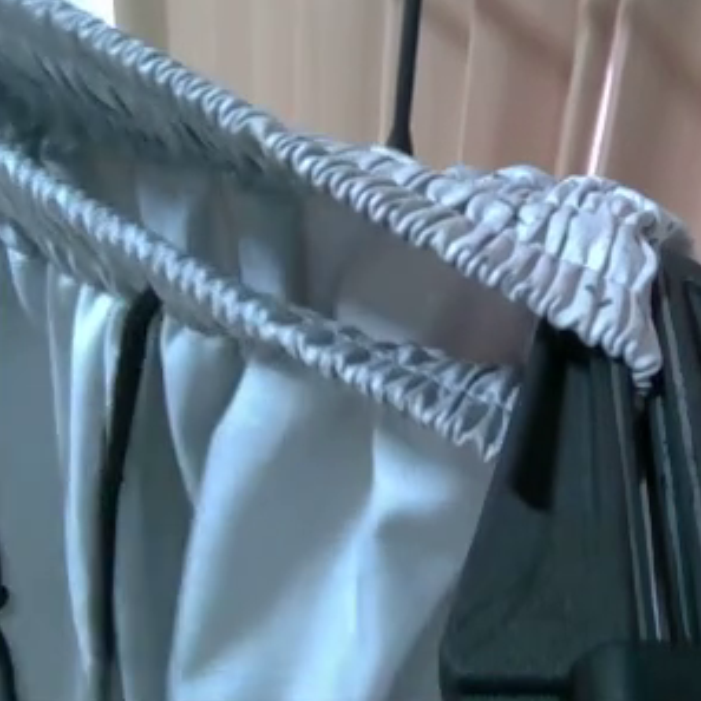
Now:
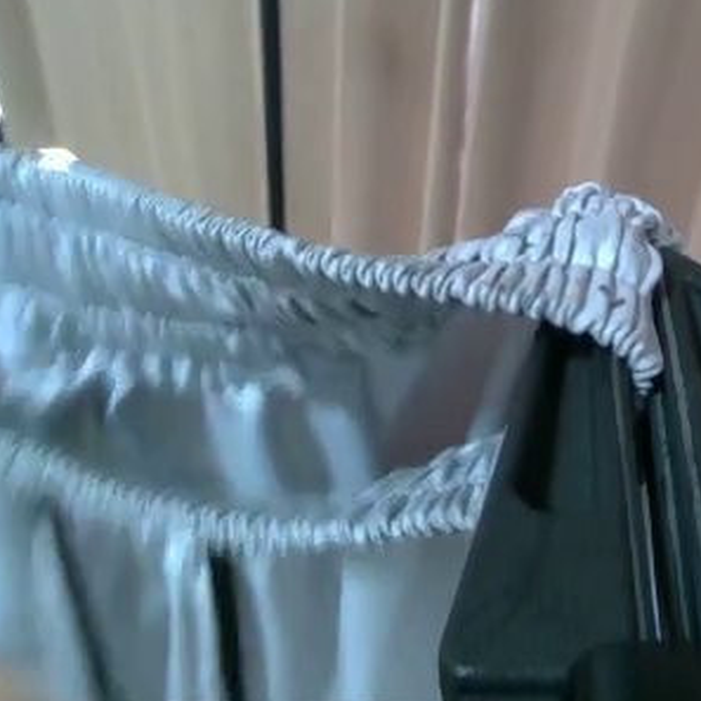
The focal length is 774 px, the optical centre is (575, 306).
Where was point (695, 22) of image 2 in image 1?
out of view
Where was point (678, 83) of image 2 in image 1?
out of view
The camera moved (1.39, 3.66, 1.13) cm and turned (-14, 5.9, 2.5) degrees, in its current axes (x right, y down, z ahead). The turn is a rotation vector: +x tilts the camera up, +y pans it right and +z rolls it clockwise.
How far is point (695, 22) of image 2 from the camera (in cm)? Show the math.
Match in image 1: out of view, so can't triangulate
Depth by eye ~ 70.8 cm
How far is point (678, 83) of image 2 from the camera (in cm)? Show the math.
Match in image 1: out of view, so can't triangulate
Depth by eye ~ 74.5 cm
